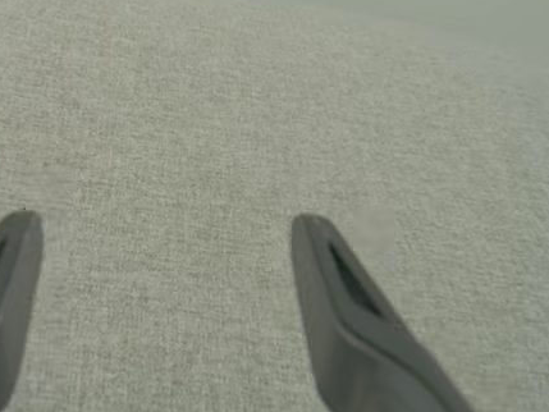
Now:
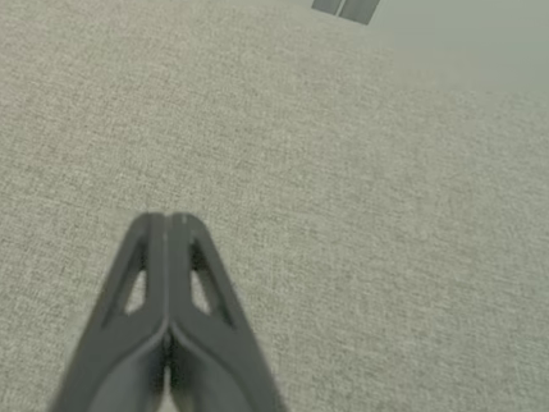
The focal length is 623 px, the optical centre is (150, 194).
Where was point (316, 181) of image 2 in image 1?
[152, 219]
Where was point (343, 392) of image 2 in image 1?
out of view
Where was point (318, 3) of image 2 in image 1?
out of view
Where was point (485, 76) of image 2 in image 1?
[371, 33]
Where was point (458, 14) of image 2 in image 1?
out of view
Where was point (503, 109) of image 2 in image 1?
[393, 73]
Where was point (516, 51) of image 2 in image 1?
out of view
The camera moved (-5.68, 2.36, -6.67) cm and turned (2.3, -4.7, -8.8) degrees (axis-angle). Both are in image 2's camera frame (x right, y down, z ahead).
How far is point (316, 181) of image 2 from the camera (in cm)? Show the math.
Same point in image 1: (152, 219)
Lens distortion: small
Without the rotation = (152, 219) rotated by (-2.3, 4.7, 8.8) degrees = (197, 248)
Disparity in x = 197 - 316 = -119 px
Pixels from centre = 197 - 150 = 47 px
Depth = (focal length * move right - pixels from centre * move ahead) / disparity = (623 * (-5.68) - 47 * (-6.67)) / (-119) = (-3538.64 - (-313.49)) / (-119) = -3225.15 / (-119) = 27.1 cm
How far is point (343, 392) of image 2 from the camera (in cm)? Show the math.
Same point in image 1: out of view, so can't triangulate
Depth by eye ≈ 19.7 cm
